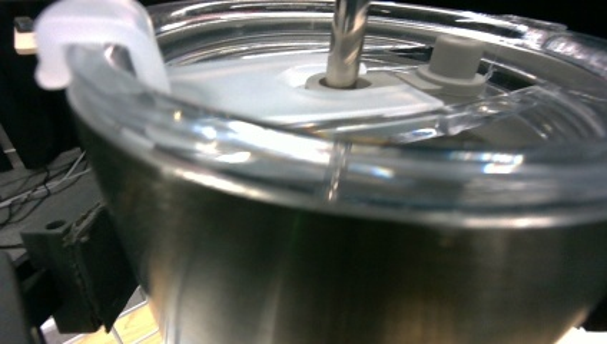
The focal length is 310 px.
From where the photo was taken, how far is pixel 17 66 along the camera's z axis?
1.442m

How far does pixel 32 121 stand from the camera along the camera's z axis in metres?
1.584

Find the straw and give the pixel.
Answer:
[347, 39]

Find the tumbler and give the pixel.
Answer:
(357, 258)

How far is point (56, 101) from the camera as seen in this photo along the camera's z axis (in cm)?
163.9

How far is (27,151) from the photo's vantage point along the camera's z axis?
1624 mm

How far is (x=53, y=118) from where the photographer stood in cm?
166.2

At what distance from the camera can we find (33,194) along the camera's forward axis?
156.2 centimetres

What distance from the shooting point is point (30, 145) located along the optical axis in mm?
1626
